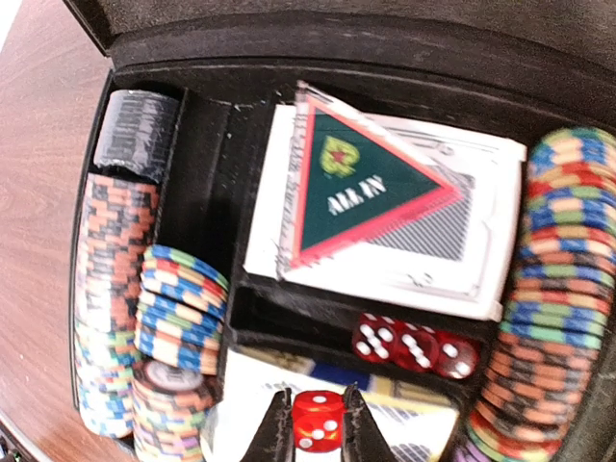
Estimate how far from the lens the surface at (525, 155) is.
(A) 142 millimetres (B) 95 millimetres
B
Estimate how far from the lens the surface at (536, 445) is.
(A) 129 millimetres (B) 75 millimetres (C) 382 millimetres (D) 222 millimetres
B
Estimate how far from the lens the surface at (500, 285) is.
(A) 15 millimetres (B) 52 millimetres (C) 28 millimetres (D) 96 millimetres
D
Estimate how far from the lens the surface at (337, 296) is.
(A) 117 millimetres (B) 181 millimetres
A
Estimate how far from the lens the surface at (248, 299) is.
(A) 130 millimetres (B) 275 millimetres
A
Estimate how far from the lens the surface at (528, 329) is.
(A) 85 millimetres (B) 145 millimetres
A
